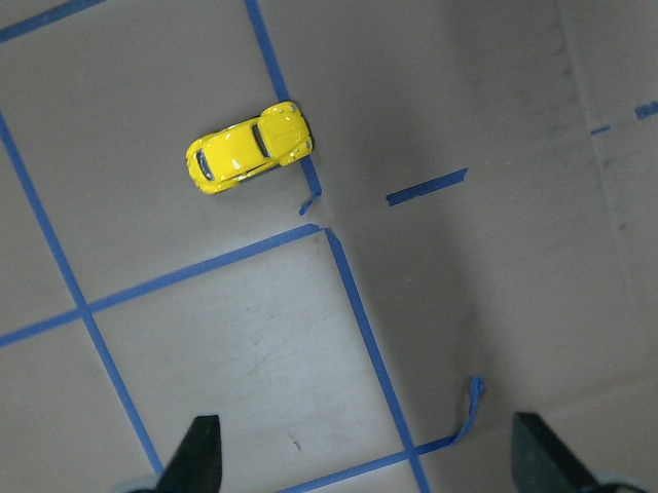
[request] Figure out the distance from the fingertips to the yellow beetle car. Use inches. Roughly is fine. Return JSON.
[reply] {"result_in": 11}
